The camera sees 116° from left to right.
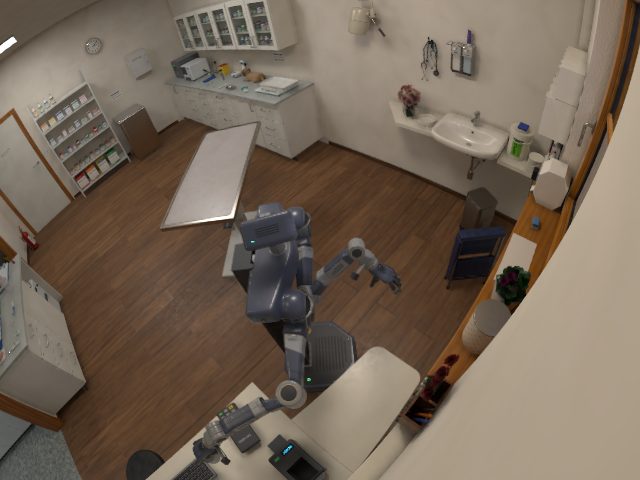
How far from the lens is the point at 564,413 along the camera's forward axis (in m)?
0.090

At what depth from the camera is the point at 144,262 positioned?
324.0 centimetres

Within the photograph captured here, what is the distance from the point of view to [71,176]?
4183 mm

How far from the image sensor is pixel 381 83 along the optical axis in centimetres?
284.6

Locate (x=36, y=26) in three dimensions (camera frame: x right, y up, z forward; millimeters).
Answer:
(-3767, 2837, 2242)

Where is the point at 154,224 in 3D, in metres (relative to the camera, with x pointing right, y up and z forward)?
(-2.117, 0.198, 3.647)

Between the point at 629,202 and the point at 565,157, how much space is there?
5.123 feet

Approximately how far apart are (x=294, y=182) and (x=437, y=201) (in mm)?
1654

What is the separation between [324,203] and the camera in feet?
11.043

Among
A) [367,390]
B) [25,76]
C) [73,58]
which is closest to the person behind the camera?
[367,390]

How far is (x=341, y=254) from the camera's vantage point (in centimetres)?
122.5

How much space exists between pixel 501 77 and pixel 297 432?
106.59 inches

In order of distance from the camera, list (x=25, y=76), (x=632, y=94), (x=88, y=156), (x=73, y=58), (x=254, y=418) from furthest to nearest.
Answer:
(x=88, y=156)
(x=73, y=58)
(x=25, y=76)
(x=254, y=418)
(x=632, y=94)

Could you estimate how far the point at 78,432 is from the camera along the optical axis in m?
1.965

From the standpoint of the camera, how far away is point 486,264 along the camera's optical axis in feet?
7.317

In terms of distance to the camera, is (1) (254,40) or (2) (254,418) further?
(1) (254,40)

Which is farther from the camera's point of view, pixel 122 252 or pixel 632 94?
pixel 122 252

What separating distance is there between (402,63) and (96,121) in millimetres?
5130

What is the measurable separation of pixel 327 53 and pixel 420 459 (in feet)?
11.605

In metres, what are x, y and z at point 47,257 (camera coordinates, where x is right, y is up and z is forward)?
(-4.353, -0.280, 3.702)

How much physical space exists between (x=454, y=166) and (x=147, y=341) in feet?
11.319

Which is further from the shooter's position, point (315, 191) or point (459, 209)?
point (315, 191)

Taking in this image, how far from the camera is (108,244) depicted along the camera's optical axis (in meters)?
3.577
